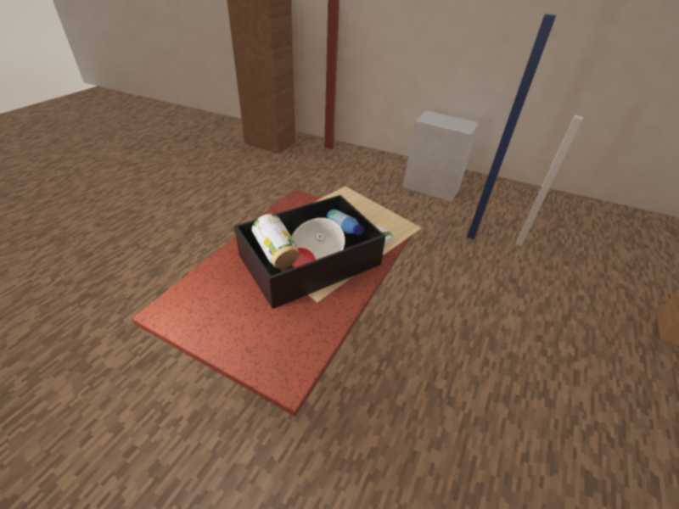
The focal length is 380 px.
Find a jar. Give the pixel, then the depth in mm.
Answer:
(276, 241), 1024 mm

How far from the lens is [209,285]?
1.109m

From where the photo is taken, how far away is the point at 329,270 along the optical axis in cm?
108.6

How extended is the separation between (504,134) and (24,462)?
278.5 cm

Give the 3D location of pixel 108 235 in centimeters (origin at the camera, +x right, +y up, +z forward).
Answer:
(-156.7, 12.9, 254.6)

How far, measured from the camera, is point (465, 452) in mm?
1595

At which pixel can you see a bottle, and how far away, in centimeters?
[345, 222], 112.9 centimeters

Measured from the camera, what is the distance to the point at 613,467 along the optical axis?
1581 mm

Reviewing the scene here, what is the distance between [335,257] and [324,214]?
0.917 feet

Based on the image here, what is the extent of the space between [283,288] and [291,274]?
50 mm

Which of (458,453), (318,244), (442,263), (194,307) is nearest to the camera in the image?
(194,307)

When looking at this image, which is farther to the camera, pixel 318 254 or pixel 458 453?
pixel 458 453

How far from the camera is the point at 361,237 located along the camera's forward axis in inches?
49.35

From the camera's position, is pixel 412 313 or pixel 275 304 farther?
pixel 412 313

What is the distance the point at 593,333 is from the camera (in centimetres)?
211.4

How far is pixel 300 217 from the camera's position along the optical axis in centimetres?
125.0

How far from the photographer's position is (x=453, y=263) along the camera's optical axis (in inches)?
98.62

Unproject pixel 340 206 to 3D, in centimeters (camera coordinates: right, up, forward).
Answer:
(0.4, 16.7, 130.6)

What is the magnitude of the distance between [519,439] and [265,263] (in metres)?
1.367
